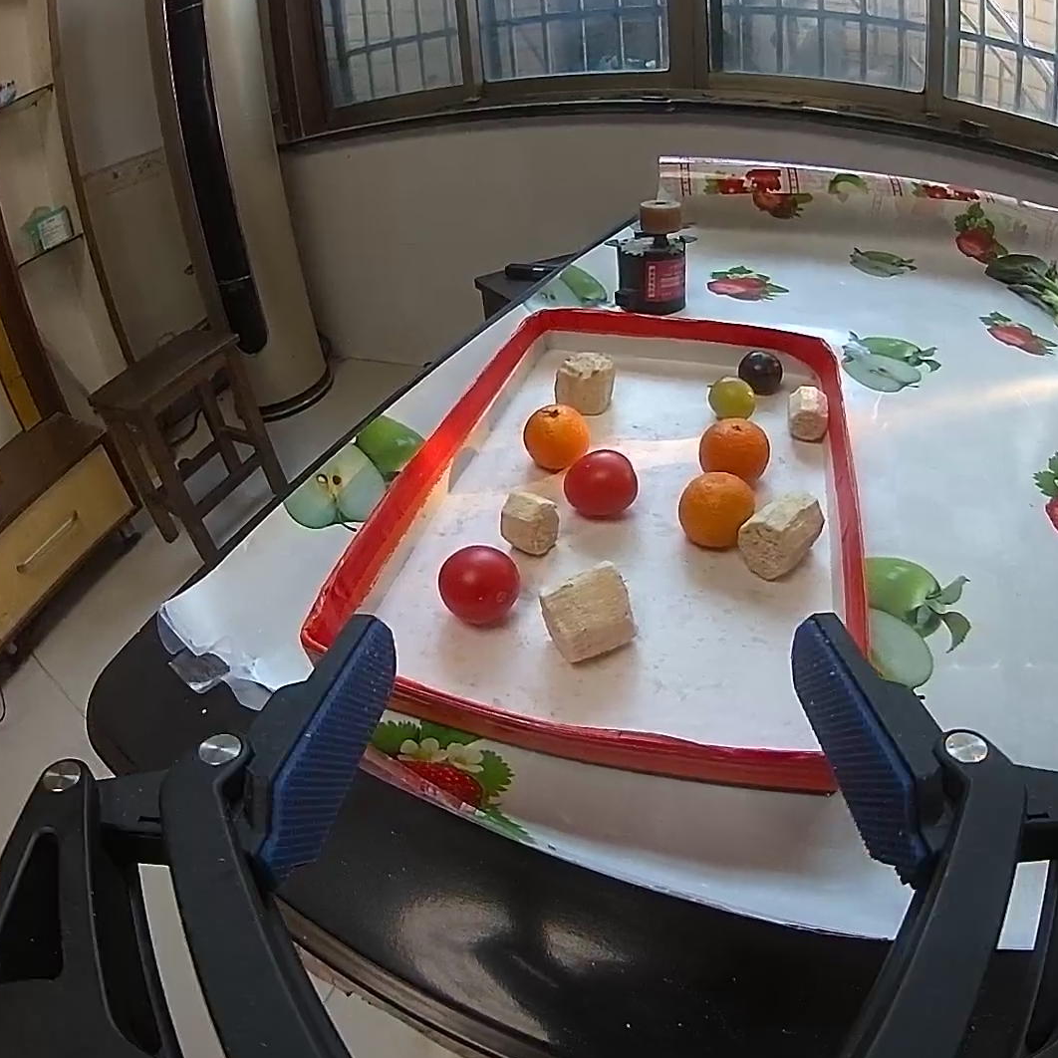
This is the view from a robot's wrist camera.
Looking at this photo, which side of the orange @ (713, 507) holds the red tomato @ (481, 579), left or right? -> left
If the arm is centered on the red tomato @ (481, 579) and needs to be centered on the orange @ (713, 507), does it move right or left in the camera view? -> right
